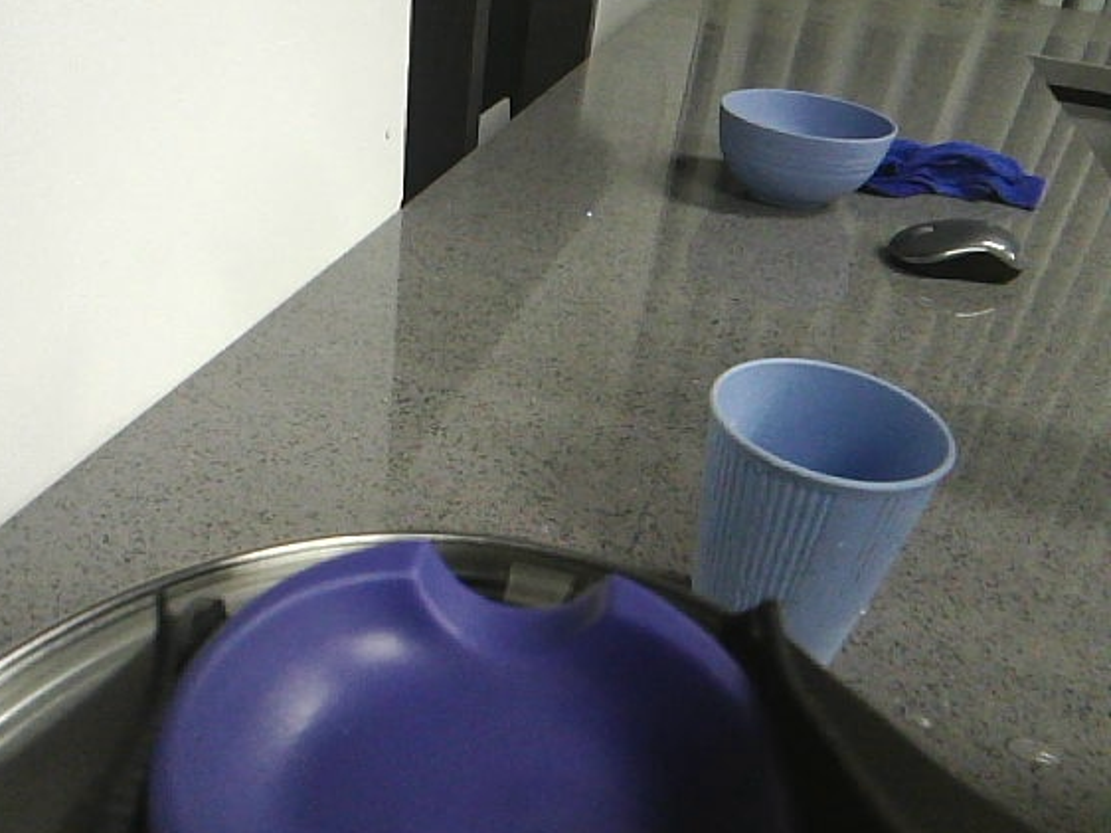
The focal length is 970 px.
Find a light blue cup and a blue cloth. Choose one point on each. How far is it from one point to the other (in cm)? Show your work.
Light blue cup: pixel (827, 458), depth ≈ 37.5 cm
Blue cloth: pixel (955, 169), depth ≈ 89.2 cm
Gap across the image ≈ 37.8 cm
Depth gap = 89.2 − 37.5 = 51.7 cm
Distance = √(gap across the image² + depth gap²) = √(37.8² + 51.7²) = 64.0 cm
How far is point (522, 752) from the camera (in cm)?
8.7
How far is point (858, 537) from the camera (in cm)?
32.3
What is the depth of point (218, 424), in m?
0.470
